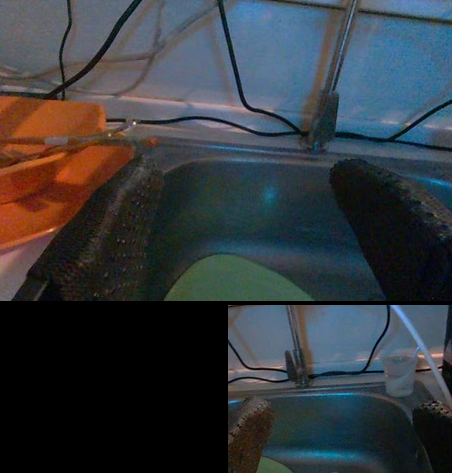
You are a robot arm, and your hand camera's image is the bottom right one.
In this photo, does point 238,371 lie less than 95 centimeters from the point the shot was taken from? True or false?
True.
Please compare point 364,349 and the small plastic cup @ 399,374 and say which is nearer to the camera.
It looks like the small plastic cup @ 399,374 is nearer.
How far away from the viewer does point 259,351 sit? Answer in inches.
About 21.4 inches.
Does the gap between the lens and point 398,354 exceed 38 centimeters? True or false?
True.
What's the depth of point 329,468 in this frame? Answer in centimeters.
It's about 49.6 centimeters away.
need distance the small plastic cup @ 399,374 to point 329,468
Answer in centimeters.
Around 26.1 centimeters, point to point.
